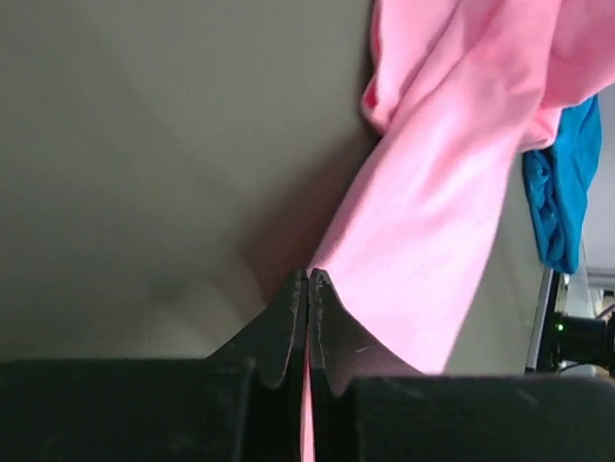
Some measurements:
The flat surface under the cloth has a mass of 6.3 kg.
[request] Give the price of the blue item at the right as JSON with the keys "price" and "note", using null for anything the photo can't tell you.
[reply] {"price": null, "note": "The photo doesn't show what the blue item cost."}
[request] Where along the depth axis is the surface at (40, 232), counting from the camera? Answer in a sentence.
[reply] The camera sees the surface at (40, 232) at a depth of 11.4 centimetres.
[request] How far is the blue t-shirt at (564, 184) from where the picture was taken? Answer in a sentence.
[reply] The blue t-shirt at (564, 184) has a depth from the camera of 54.6 centimetres.
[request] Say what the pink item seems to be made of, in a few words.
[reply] Soft fabric
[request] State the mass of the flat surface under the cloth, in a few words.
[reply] 6.3 kg
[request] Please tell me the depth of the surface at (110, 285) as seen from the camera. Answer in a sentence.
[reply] The camera's distance to the surface at (110, 285) comes out to 13.0 centimetres.
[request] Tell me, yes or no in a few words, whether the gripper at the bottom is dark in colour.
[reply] Yes, it is dark.
